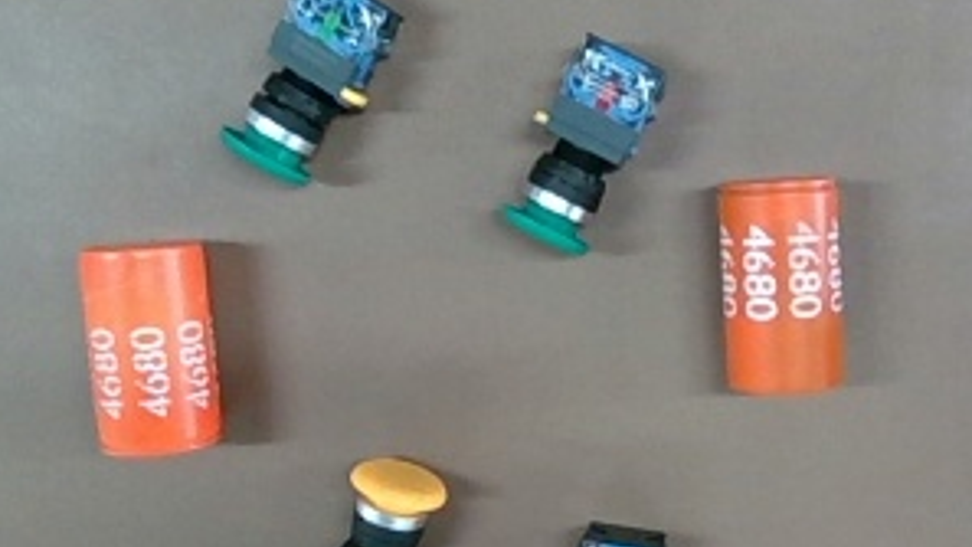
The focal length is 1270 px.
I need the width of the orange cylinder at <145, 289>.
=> Probably around 4.5 centimetres.
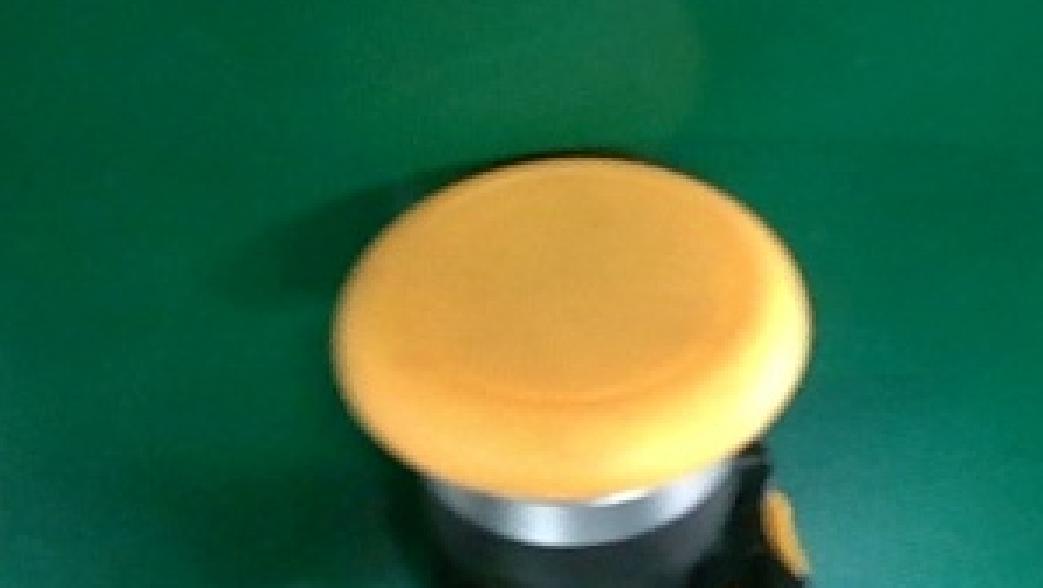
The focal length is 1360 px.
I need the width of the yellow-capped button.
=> Probably around 4.2 centimetres.
